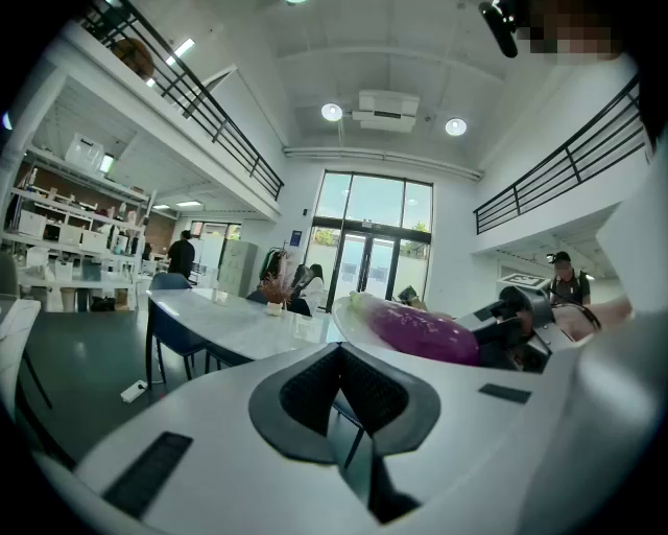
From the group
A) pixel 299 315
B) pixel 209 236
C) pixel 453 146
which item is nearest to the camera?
pixel 299 315

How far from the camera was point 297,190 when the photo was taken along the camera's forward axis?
14.354ft

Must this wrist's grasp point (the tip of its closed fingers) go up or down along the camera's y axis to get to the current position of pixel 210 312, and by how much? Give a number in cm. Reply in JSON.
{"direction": "down", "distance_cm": 18.0}

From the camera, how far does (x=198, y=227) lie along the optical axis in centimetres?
488.6

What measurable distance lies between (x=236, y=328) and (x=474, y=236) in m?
5.265

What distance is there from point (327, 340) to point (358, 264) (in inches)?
139.75

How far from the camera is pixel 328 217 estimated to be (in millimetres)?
4337

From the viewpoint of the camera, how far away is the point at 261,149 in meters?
3.214

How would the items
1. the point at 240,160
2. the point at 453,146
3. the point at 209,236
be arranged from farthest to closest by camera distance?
the point at 209,236, the point at 453,146, the point at 240,160

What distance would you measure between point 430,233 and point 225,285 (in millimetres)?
5867

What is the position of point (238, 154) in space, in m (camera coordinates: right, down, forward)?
(-2.050, -2.399, 2.609)

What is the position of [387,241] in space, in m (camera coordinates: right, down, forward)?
(1.415, -0.693, 4.133)

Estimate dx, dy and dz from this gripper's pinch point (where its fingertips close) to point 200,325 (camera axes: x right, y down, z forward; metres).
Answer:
(-0.559, 0.185, 0.401)

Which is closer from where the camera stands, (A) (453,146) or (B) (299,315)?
(B) (299,315)

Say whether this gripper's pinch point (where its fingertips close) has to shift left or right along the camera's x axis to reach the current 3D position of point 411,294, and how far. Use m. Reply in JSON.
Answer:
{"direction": "right", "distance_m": 1.730}

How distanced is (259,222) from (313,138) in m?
3.203

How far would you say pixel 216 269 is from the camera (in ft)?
13.672

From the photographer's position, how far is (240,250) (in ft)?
12.936

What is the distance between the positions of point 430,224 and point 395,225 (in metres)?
1.050

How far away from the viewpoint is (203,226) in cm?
486.0

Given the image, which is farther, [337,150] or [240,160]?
[337,150]

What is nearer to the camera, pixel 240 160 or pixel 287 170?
pixel 240 160

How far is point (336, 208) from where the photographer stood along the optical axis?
14.329 ft

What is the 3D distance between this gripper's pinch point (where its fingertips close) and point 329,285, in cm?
410.9

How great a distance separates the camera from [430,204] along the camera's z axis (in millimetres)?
4033

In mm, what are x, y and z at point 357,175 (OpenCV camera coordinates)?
(671, -2826, 4404)

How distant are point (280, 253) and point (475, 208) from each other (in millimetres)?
5640
